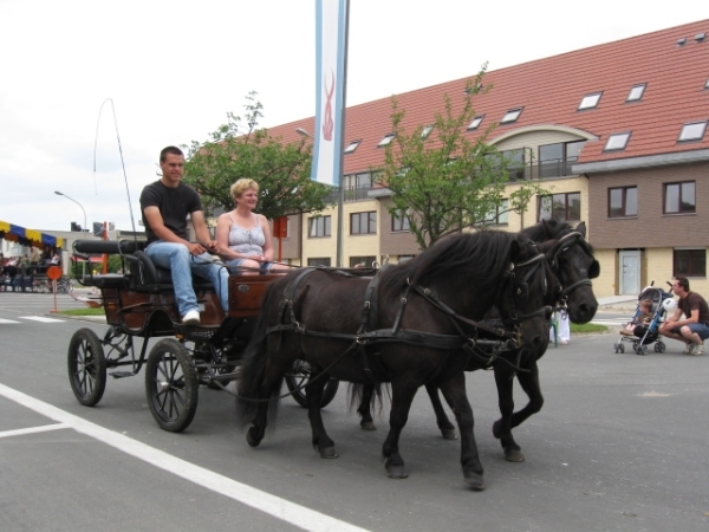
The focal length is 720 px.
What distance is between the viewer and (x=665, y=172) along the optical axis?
2981cm

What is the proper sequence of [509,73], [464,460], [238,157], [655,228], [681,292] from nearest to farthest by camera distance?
[464,460]
[681,292]
[238,157]
[655,228]
[509,73]

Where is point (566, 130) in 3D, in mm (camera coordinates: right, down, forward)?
(9744, -6215, 33031)

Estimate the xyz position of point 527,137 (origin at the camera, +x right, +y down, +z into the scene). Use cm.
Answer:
(831, -615, 3450)

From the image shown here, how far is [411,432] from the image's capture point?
6363mm

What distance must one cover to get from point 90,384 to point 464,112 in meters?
12.5

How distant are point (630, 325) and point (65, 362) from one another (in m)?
9.43

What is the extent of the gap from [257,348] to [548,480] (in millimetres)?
2504

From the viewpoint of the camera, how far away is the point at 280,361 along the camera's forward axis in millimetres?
5777

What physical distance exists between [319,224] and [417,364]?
40520mm

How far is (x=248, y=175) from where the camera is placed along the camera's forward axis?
22281 millimetres

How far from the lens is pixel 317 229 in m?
45.2

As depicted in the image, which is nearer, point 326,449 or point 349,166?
point 326,449

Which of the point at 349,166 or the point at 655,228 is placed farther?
the point at 349,166

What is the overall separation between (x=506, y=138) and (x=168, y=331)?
98.5 ft

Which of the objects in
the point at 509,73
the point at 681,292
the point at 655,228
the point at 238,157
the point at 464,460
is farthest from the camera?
the point at 509,73

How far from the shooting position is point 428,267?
4.87m

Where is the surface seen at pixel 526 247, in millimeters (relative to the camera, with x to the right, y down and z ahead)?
(1130, -120, 4727)

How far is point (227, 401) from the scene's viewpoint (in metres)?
7.86

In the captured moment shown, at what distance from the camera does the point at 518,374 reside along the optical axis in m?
5.41

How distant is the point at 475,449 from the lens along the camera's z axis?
4625 millimetres

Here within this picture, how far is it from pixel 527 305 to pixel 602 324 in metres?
14.2
